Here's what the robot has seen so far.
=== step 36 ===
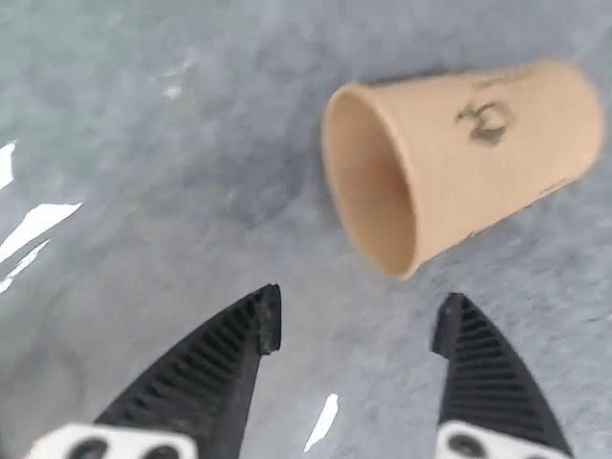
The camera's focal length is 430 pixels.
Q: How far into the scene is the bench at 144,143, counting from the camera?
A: About 7.3 inches.
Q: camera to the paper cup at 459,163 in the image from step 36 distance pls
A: About 5.4 inches.
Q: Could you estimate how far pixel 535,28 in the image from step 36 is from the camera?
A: About 8.1 inches.
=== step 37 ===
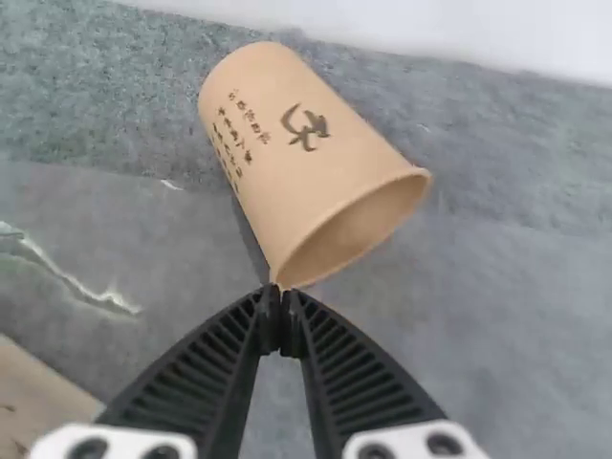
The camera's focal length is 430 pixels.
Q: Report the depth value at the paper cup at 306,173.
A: About 5.7 inches.
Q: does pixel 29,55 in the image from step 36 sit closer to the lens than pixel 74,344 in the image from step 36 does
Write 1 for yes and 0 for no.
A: 1
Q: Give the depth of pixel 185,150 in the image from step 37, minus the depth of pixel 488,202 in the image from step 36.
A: 2.8 inches.
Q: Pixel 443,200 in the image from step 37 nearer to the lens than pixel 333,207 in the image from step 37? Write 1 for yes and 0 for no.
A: 0
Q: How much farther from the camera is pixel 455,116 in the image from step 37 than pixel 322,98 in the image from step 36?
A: 1.8 inches.
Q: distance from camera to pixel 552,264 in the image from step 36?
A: About 9.8 inches.
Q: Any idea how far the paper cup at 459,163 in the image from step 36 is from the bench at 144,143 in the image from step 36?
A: About 5.1 inches.
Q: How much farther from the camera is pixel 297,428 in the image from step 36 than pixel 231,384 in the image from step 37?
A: 6.0 inches.
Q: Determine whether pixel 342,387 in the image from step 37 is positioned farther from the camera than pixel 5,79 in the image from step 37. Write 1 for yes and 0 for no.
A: 0
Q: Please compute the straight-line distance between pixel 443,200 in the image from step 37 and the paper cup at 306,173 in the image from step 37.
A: About 4.2 inches.
